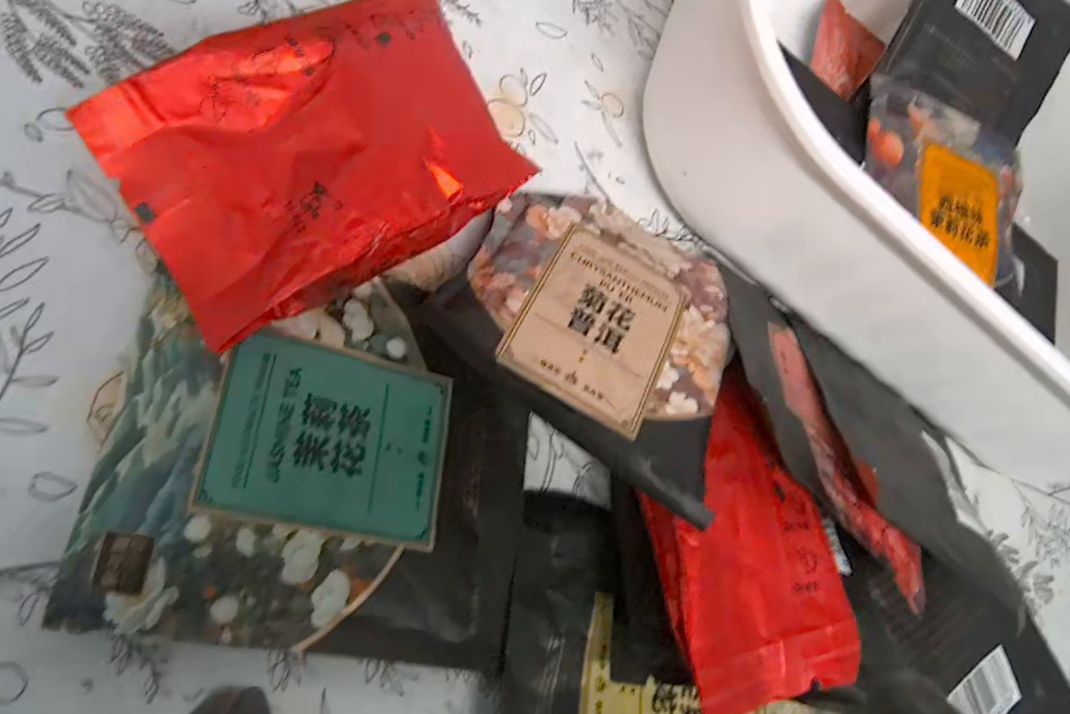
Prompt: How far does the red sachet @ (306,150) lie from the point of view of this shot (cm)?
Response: 16.2 centimeters

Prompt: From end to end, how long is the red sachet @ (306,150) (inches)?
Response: 3.2 inches

